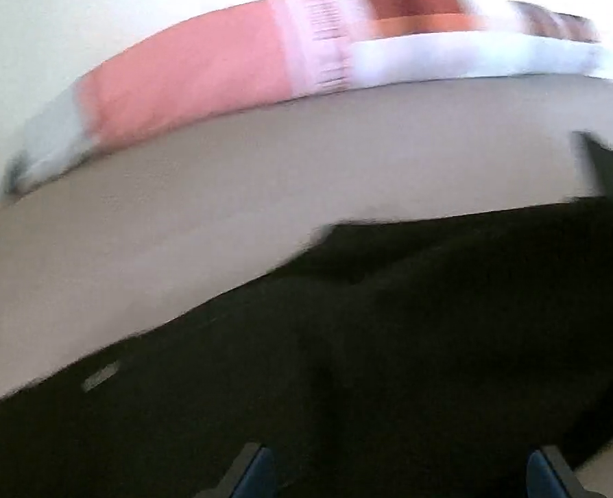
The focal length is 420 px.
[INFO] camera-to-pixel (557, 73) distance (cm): 64.5
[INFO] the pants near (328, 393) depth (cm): 22.5
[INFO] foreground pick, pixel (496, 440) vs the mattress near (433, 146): pixel (496, 440)
